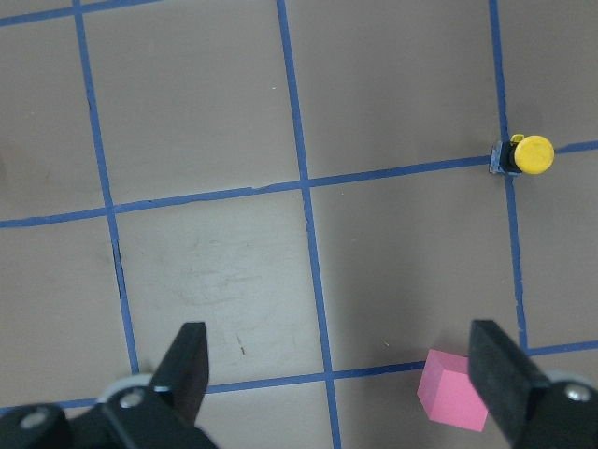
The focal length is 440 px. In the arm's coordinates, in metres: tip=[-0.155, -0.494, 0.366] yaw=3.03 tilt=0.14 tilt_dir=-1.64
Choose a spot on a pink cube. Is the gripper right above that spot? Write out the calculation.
Pink cube: pixel (449, 398)
Going straight down, the gripper lands at: (325, 235)
Error right in the image: about 0.132 m
Error up in the image: about -0.172 m
Image right, in the arm's axes = (cos(yaw), sin(yaw)) = (cos(3.03), sin(3.03)) = (-0.994, 0.111)
Image up, in the arm's axes = (-sin(yaw), cos(yaw)) = (-0.111, -0.994)
Move = error right * image right + error up * image up = 0.132 * (-0.994, 0.111) + (-0.172) * (-0.111, -0.994) = (-0.112, 0.186) m
Goal = tip + move = (-0.155, -0.494) + (-0.112, 0.186) = (-0.267, -0.308) m
Length of the move = sqrt((-0.112)^2 + 0.186^2) = 0.217 m
Lined up (within 0.02 m)? 0.217 >= 0.02, so no
